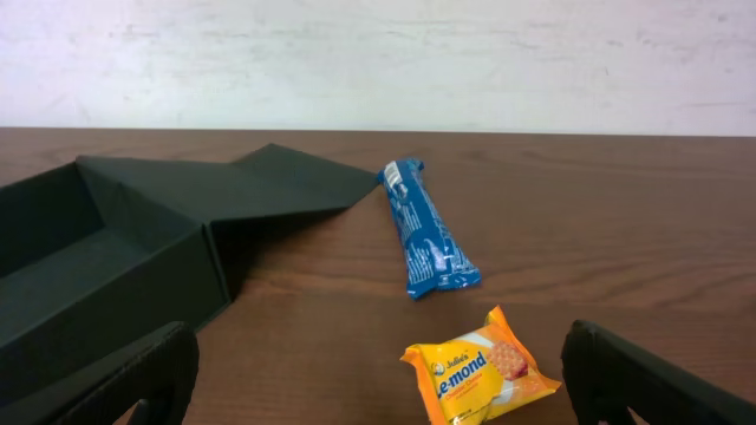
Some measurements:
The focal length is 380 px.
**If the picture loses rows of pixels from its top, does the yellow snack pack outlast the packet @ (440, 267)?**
yes

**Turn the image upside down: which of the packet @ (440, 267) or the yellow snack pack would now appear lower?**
the packet

